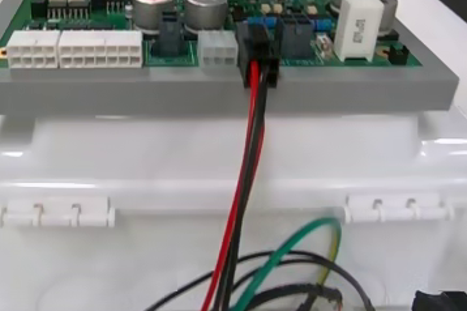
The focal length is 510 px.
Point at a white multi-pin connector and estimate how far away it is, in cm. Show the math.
Location: (211, 49)
Opposite edges: (197, 48), (238, 48)
Apparent size = 238 - 197 = 41 px
Actual size: about 1.5 cm
Depth = focal length * actual size / apparent size = 510 * 1.5 / 41 = 18.7 cm
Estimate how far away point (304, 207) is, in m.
0.224
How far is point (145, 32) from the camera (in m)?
0.217
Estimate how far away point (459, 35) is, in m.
0.603
